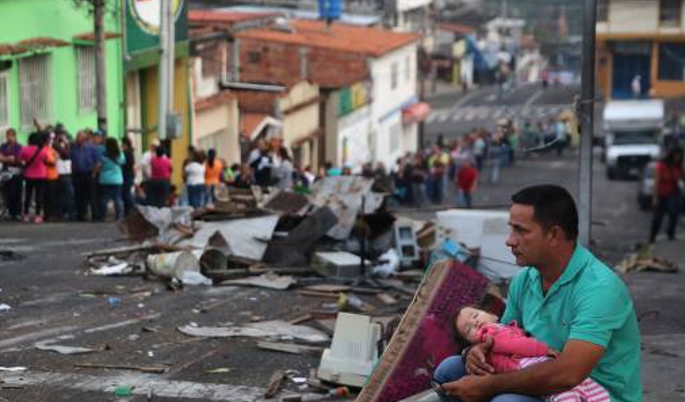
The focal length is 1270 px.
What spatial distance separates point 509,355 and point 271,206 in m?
9.69

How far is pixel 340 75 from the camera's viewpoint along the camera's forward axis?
52401 mm

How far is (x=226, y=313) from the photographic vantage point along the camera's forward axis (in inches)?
438

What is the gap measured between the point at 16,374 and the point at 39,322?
1925mm

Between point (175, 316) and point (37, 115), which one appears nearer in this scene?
point (175, 316)

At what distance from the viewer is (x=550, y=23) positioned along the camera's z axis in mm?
43041

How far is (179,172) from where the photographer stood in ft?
119

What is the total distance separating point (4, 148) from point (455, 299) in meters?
14.3

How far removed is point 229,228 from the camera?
44.9 feet

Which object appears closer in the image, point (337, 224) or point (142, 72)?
point (337, 224)

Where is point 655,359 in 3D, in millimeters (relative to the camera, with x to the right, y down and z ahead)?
(1982, 1002, 8085)

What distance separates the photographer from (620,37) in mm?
74929

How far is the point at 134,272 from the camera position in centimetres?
1318

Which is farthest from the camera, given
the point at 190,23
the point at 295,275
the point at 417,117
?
the point at 417,117

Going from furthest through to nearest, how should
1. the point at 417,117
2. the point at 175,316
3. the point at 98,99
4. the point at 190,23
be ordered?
1. the point at 417,117
2. the point at 190,23
3. the point at 98,99
4. the point at 175,316

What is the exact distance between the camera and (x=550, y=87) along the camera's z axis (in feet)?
40.4

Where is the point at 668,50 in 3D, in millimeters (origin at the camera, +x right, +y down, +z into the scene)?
(18855, -8703, 73892)

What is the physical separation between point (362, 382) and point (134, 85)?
94.7ft

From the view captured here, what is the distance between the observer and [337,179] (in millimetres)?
15178

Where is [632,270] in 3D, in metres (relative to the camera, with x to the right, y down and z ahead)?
(3.76, 0.89, 16.54)

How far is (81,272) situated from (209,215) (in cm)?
178

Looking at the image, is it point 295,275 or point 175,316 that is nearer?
point 175,316

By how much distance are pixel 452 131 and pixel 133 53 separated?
1322 inches
